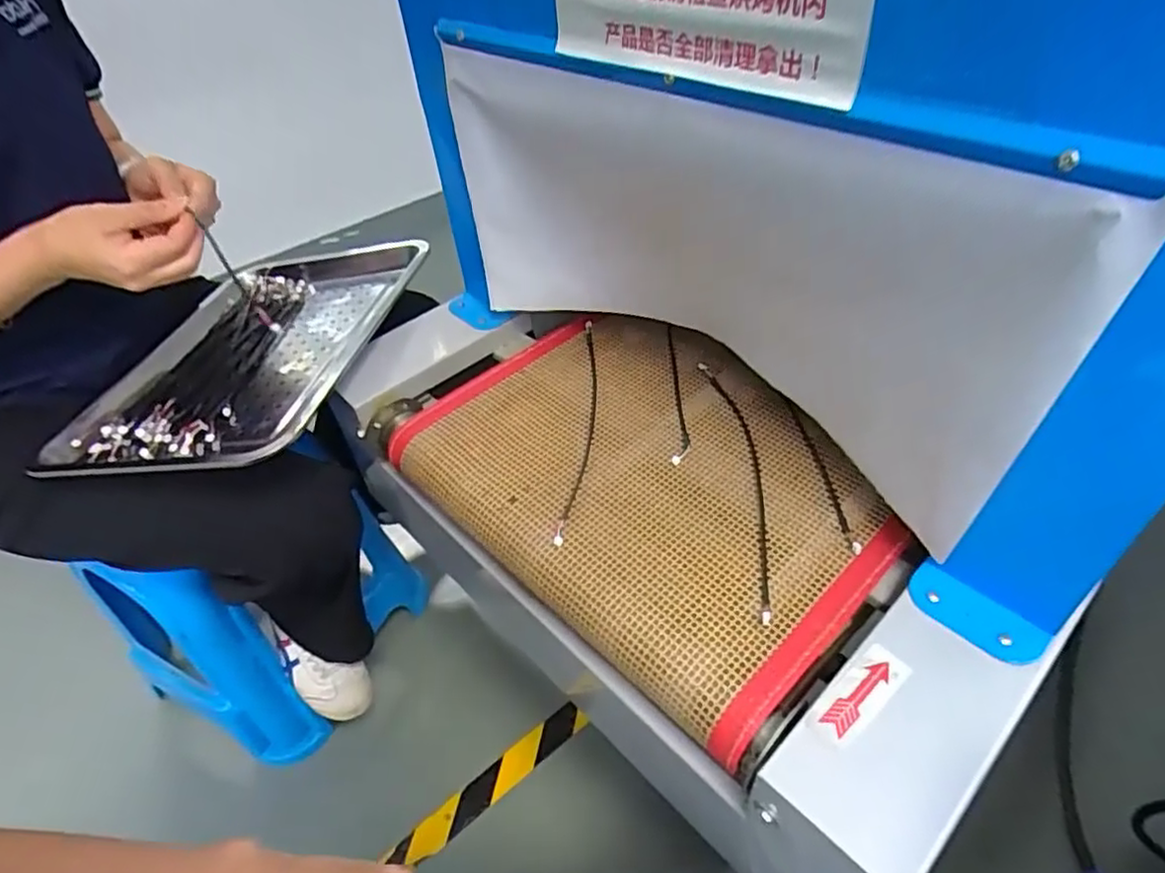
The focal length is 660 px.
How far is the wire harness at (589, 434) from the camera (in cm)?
59.1
